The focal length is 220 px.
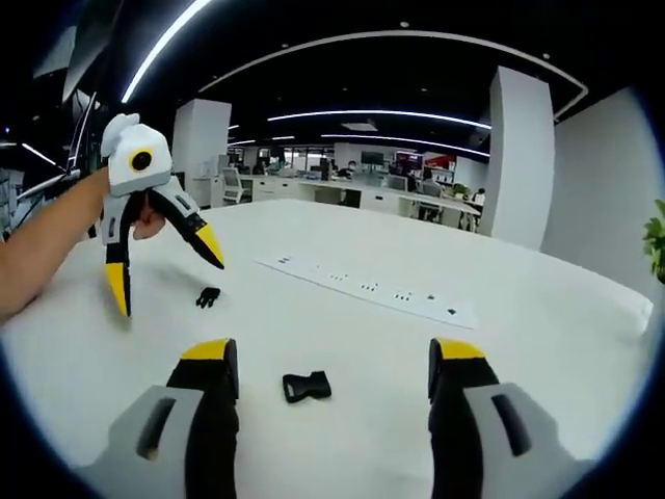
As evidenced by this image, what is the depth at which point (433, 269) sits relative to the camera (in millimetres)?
324

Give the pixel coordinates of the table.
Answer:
(541, 343)

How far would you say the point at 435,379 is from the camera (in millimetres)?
76

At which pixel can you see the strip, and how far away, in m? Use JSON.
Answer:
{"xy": [365, 286], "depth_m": 0.265}

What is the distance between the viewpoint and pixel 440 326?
191mm

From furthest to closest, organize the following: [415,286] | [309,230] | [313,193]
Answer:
[313,193] → [309,230] → [415,286]

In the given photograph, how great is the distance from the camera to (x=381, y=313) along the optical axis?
21.4 centimetres

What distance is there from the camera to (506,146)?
1.522 metres

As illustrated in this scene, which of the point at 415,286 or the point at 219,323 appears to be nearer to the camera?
the point at 219,323

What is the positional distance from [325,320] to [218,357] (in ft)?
0.416

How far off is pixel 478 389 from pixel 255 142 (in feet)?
20.026

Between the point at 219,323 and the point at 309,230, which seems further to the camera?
the point at 309,230

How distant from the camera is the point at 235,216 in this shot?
1.868ft

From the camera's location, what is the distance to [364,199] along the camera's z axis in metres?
2.251

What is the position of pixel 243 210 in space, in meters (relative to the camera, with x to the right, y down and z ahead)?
(-0.281, -0.125, 0.659)

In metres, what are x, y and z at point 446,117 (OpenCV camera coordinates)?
(2.270, -2.599, 3.334)

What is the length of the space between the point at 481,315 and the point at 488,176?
8.688 ft

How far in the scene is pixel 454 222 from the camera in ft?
12.168

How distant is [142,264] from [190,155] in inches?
172.99
